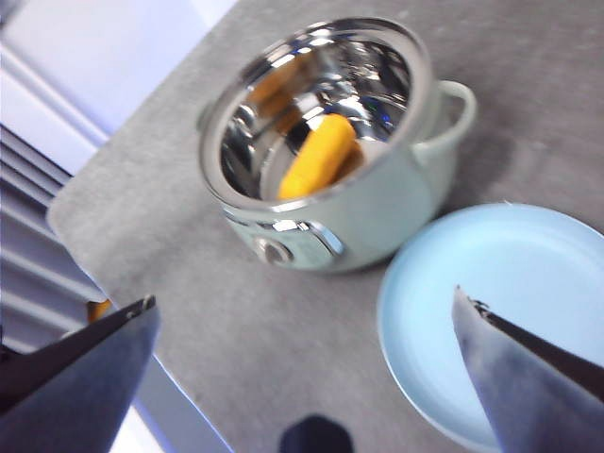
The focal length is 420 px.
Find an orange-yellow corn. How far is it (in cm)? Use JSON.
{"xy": [320, 156], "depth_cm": 42.9}
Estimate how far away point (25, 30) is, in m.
1.173
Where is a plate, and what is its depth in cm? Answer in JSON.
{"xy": [491, 284], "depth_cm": 37.1}
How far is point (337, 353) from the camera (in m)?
0.403
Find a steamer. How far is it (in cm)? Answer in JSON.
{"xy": [377, 222], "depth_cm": 36.7}
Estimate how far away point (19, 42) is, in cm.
117.5
